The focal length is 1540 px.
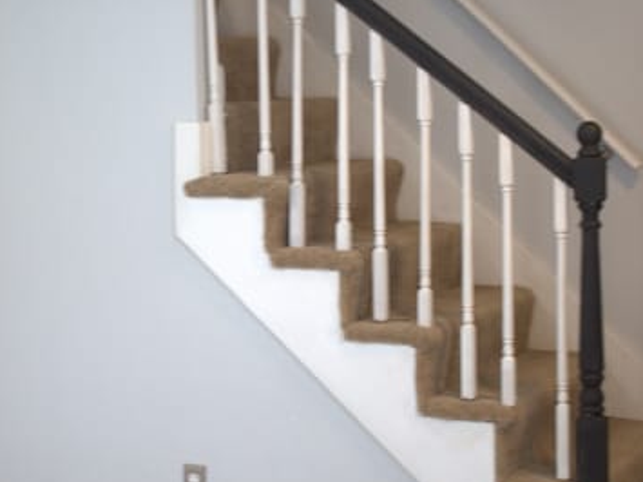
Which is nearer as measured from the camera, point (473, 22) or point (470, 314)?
point (470, 314)

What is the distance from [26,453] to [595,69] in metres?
2.10

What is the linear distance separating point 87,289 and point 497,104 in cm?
137

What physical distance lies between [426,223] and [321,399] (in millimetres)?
621

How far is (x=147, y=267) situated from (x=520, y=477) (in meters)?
1.23

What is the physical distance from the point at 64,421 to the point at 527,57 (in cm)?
179

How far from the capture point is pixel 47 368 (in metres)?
4.63

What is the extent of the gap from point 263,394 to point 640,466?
106 cm

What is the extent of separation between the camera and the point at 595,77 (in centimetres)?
475

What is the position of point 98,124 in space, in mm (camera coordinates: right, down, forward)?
(-653, -343, 4492)

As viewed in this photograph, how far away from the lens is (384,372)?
4166mm

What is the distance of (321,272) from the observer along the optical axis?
13.8 ft

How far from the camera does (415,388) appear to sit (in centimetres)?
412

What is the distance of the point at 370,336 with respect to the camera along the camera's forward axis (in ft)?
13.6

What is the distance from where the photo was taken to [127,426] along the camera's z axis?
4544 millimetres

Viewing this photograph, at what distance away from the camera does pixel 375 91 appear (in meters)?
4.10

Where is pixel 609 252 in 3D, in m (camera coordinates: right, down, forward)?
(0.88, 0.04, 4.77)

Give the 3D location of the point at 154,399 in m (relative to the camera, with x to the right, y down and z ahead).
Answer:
(-0.49, 0.46, 4.50)

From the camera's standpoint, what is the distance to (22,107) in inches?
181

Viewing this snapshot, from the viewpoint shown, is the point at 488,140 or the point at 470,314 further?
the point at 488,140
